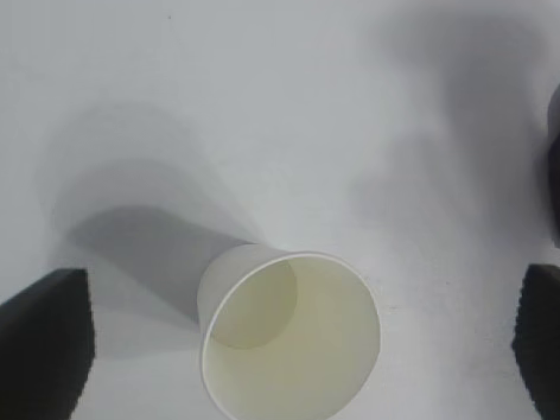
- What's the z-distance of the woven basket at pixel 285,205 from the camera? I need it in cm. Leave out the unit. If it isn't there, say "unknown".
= unknown
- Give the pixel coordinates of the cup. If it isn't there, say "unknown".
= 290,342
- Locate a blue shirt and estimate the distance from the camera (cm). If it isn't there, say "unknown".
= unknown
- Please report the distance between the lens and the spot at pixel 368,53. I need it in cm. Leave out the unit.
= 32.3
